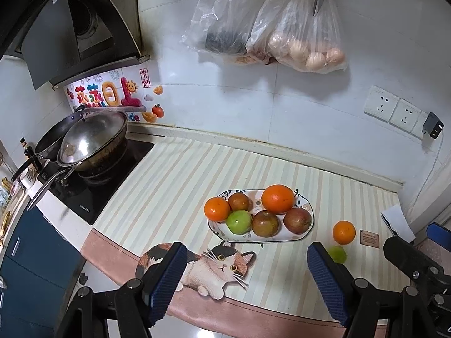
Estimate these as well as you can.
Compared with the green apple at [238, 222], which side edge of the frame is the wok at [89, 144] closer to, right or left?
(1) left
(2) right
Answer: 1
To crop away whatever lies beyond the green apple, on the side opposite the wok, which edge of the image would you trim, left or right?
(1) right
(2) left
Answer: 1
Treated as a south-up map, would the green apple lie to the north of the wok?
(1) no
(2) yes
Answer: 2
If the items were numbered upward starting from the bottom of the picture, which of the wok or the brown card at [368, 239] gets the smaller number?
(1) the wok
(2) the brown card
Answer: 2
